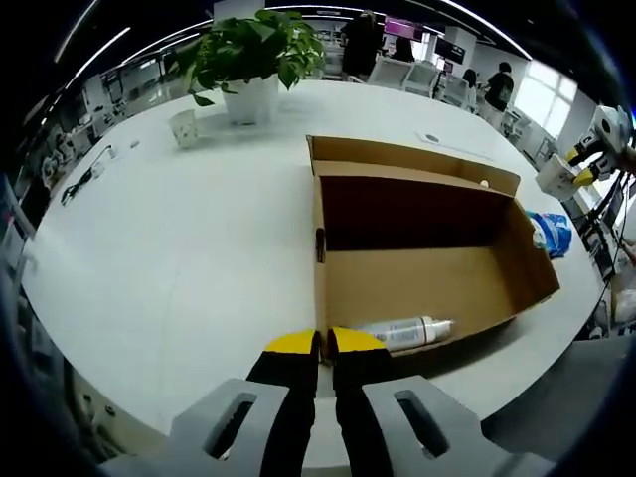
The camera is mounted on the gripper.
What's the camera depth reading for pixel (255,193)? Reply in plain English.
Around 11.7 inches.

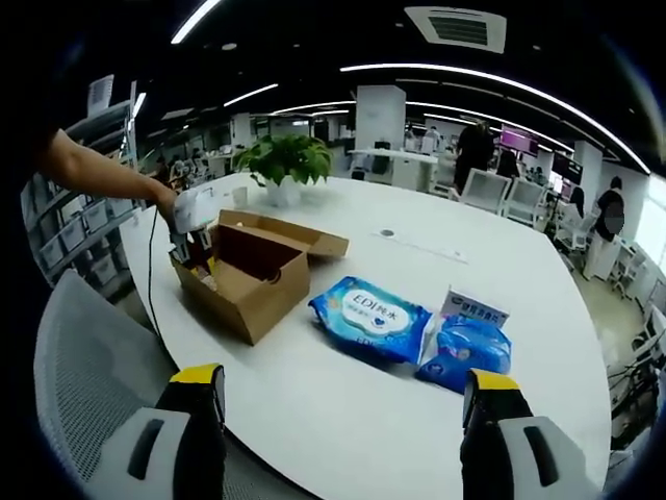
What's the camera depth reading for pixel (321,390)? Reply in plain English.
Around 10.0 inches.

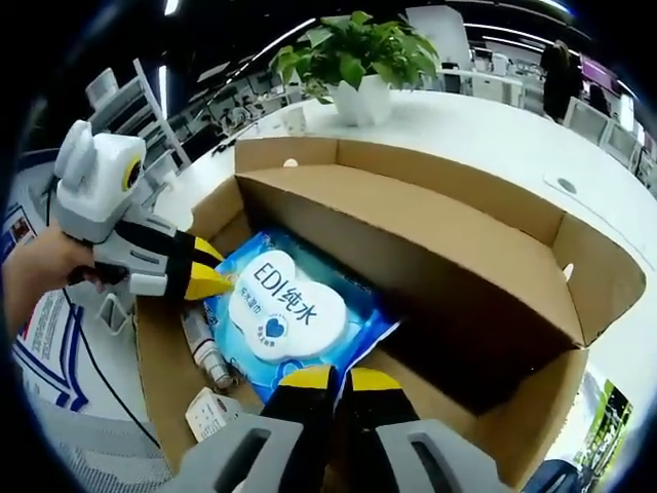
What's the camera depth reading for pixel (260,344)? Reply in plain English.
Around 5.2 inches.

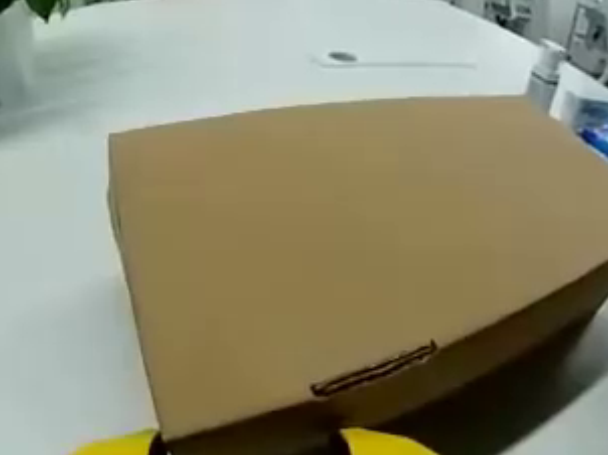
What's the camera depth reading for pixel (238,447)? Reply in plain English.
Around 4.2 inches.

